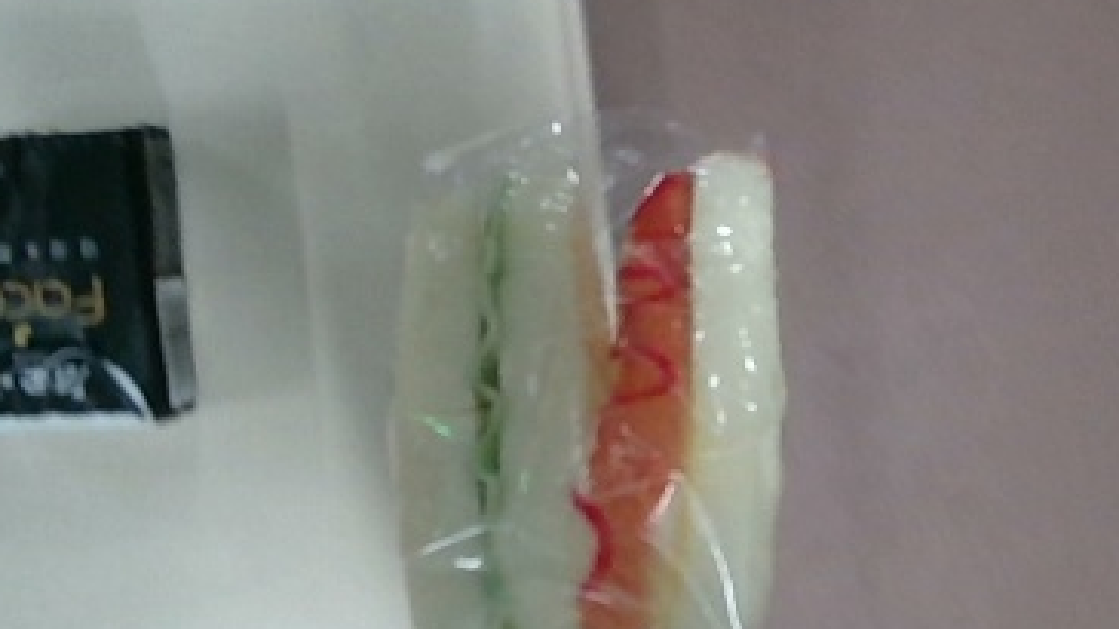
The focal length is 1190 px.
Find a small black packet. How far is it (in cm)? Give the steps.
Position in the image: (56, 277)
Edge pixels: (43, 134), (71, 421)
Size in pixels = sqrt((71 - 43)^2 + (421 - 134)^2) = 288 px
Real size ≈ 7.0 cm
Depth = focal length * real size / size in pixels = 1190 * 7.0 / 288 = 28.9 cm
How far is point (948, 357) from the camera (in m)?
0.328
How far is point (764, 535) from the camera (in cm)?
13.6
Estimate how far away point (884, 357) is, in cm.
32.7
